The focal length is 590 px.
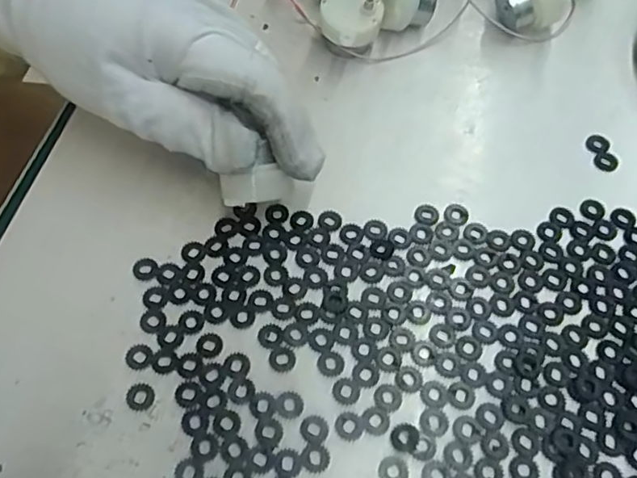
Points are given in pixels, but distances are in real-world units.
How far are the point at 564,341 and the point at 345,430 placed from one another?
0.10 m

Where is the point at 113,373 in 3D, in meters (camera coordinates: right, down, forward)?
(-0.081, 0.053, 0.232)

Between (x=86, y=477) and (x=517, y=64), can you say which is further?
(x=517, y=64)

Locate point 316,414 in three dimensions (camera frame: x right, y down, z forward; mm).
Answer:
(-1, 67, 227)

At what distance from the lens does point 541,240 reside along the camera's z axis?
267 mm

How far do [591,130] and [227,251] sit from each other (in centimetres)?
18.8

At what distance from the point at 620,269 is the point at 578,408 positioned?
6.8 cm

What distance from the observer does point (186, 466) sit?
8.55 inches

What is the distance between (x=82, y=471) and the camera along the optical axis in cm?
21.4

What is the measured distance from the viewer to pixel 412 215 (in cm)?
27.1

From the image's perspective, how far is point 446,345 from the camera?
242 millimetres

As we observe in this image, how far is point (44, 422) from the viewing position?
224 millimetres

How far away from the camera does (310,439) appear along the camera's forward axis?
0.22 metres

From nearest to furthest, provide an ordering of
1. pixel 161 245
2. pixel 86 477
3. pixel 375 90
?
pixel 86 477 → pixel 161 245 → pixel 375 90

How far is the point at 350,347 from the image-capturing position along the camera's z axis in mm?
241

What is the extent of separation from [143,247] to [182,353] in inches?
2.06

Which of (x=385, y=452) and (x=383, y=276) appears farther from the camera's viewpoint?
(x=383, y=276)

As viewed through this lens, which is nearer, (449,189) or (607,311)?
(607,311)

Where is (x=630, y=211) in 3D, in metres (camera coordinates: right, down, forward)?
(0.142, -0.013, 0.274)

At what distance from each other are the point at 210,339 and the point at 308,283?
47mm

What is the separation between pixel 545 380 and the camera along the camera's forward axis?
0.771 ft

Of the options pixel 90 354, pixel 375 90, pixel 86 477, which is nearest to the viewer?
pixel 86 477

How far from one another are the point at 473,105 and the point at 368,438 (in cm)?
17.8
